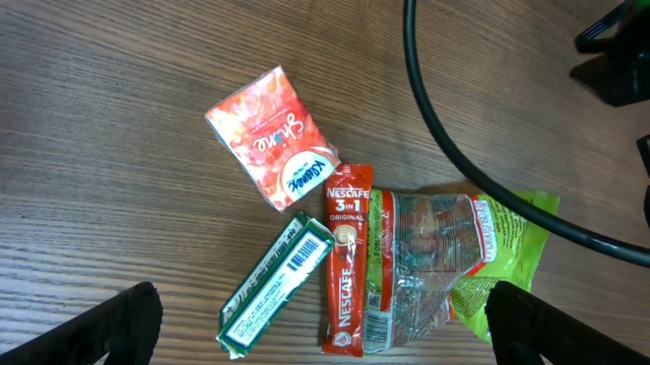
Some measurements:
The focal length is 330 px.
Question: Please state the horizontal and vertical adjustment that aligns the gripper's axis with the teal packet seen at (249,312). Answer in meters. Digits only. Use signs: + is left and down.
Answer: 0.048, 0.092

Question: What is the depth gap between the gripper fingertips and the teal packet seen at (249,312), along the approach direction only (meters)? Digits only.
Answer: 0.079

